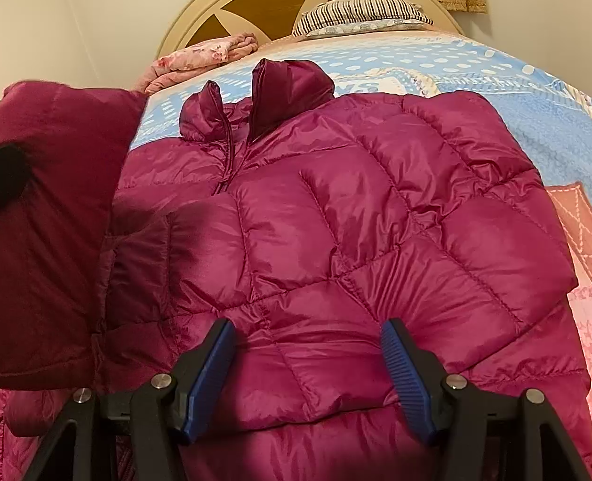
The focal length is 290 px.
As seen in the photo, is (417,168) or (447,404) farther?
(417,168)

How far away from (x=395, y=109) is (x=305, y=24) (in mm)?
1200

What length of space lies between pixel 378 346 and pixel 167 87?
1.39m

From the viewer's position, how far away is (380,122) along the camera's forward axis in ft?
0.67

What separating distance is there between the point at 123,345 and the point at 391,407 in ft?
0.44

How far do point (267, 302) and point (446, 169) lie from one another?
117 mm

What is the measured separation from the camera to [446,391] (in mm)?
64

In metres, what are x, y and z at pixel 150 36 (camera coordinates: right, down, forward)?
(-0.993, -1.379, 1.406)

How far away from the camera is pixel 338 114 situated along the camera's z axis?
0.24 meters

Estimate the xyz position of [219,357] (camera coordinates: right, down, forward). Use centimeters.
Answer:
(-2.8, 4.1, 9.4)

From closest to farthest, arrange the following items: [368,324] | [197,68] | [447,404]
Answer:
[447,404], [368,324], [197,68]

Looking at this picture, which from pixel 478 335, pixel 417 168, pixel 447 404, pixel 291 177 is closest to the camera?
pixel 447 404

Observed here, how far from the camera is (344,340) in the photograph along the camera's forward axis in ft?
0.37

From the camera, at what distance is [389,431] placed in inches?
3.26

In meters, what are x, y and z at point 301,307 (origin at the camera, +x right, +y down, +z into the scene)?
(0.002, 0.029, 0.124)

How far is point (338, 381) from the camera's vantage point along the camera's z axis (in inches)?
3.94

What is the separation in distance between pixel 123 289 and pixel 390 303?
0.15 m

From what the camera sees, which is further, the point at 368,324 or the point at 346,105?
the point at 346,105

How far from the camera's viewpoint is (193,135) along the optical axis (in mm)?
305

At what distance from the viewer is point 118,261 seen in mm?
164

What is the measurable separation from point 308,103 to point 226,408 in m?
0.27

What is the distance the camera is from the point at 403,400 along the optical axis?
0.259 feet

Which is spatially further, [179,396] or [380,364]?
[380,364]
